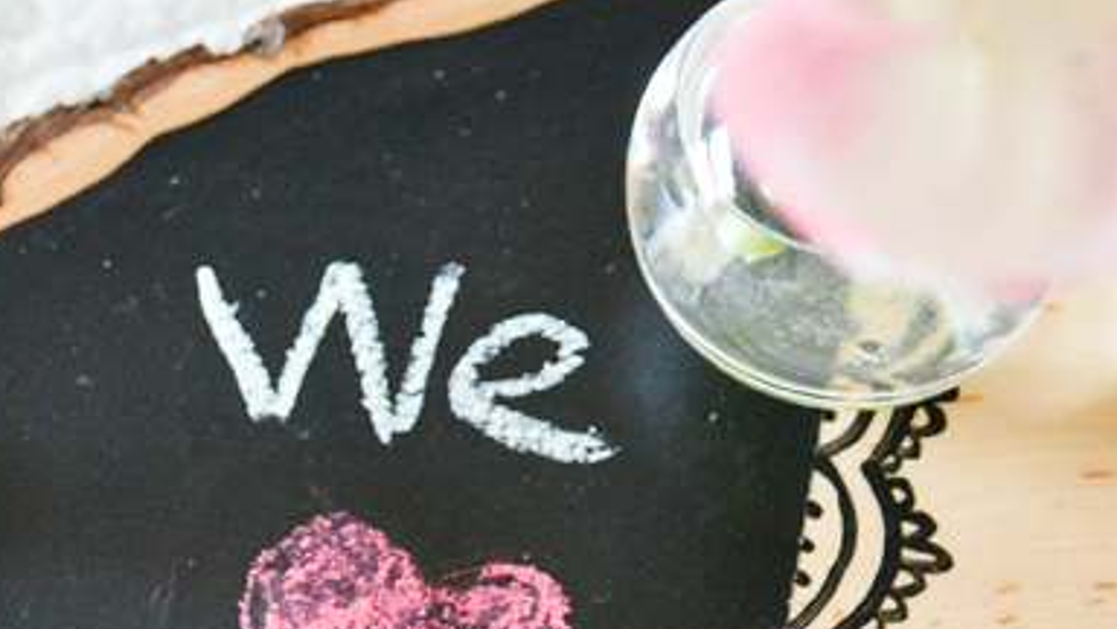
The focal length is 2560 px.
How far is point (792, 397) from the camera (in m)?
0.35
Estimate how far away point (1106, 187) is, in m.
0.22
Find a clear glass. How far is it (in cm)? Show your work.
Position in the image: (772, 266)
Edge pixels: (635, 120), (941, 394)
Span in pixels = √((941 - 635)² + (394 - 120)²) = 411 px
Real span ≈ 5.6 cm
Distance from the camera = focal length × real span / span in pixels = 2560 × 5.6 / 411 = 34.9 cm
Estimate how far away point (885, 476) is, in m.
0.34
